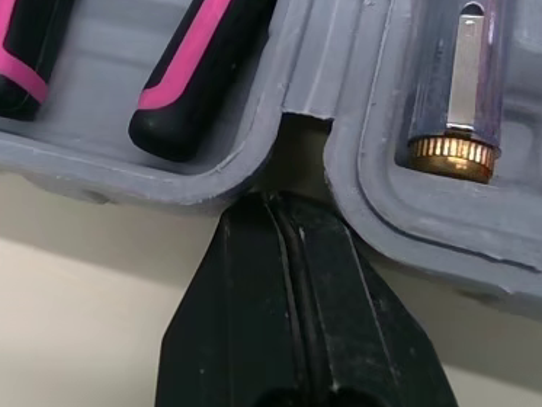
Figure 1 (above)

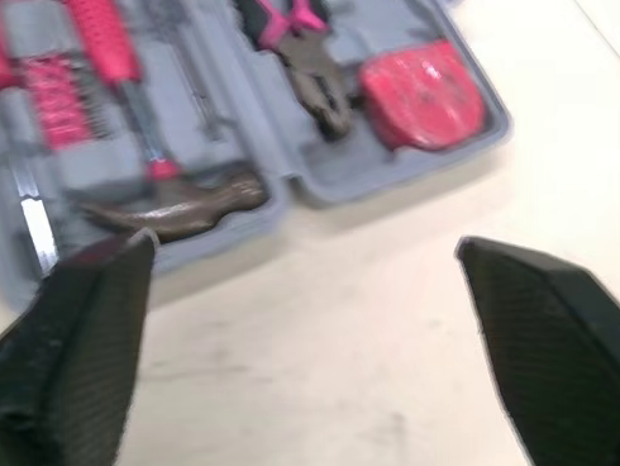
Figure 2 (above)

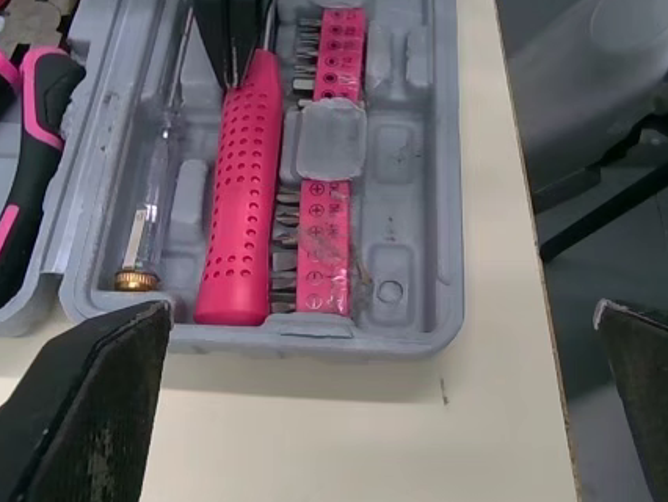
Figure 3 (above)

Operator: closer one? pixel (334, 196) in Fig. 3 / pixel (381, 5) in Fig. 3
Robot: Pixel (334, 196) in Fig. 3.
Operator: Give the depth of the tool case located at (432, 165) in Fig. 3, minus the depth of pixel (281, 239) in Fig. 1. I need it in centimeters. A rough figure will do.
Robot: 12 centimeters.
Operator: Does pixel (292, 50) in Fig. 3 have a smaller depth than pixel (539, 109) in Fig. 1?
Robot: Nope.
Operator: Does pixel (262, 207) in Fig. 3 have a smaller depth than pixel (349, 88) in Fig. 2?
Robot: Yep.
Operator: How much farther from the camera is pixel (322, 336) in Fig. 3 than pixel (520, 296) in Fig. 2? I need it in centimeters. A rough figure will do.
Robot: 9 centimeters.
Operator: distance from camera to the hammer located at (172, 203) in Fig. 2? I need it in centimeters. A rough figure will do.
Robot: 20 centimeters.
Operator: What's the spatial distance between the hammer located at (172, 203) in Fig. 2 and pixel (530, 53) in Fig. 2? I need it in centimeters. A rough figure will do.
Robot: 24 centimeters.
